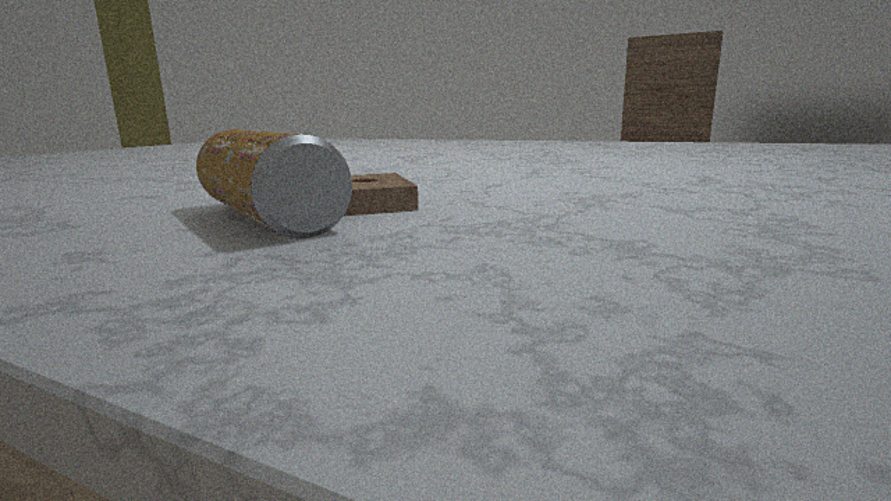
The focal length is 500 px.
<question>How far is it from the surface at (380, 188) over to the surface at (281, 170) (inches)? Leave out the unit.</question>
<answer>3.3</answer>
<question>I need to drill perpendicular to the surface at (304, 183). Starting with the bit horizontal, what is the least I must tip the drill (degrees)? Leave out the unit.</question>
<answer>0</answer>
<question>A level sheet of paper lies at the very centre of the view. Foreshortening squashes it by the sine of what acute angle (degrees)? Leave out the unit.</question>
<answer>16</answer>
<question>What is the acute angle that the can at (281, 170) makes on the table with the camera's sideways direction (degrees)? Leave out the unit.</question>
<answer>53</answer>
